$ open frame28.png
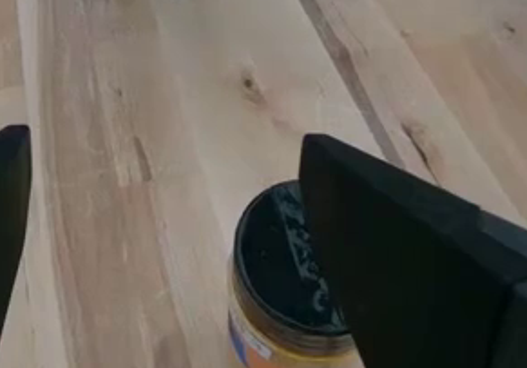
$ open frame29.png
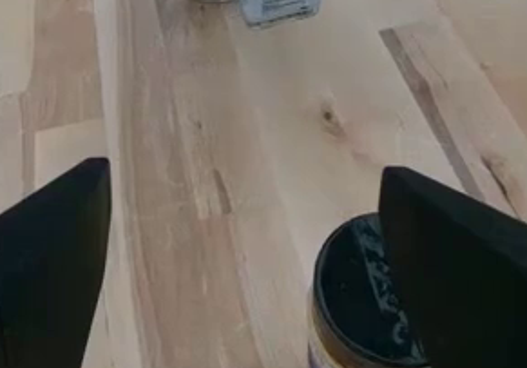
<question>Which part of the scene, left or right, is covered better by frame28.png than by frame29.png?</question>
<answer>right</answer>
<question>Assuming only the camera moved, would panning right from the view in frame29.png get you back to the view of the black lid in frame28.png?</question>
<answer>yes</answer>
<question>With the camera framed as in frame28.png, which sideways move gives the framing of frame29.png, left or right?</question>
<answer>left</answer>
